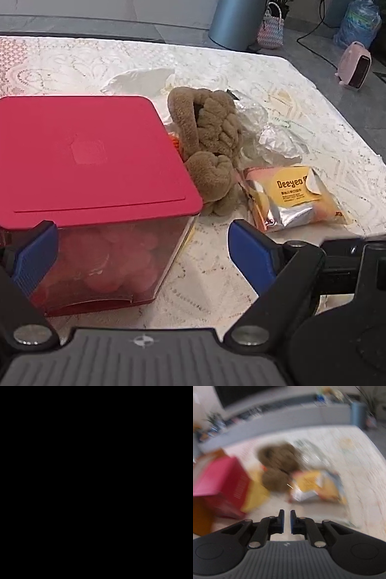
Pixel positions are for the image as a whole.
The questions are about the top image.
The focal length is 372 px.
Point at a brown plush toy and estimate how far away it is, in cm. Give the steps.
Pixel: (208, 144)
Opposite edges: (197, 88), (231, 211)
Apparent size = √((231 − 197)² + (211 − 88)²) = 128 px
True size ≈ 12.9 cm
Depth = focal length × true size / apparent size = 372 × 12.9 / 128 = 37.5 cm
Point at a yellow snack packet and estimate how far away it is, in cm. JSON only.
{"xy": [289, 197], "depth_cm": 35.7}
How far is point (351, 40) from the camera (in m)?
2.353
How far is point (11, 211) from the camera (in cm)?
18.2
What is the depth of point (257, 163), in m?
0.401
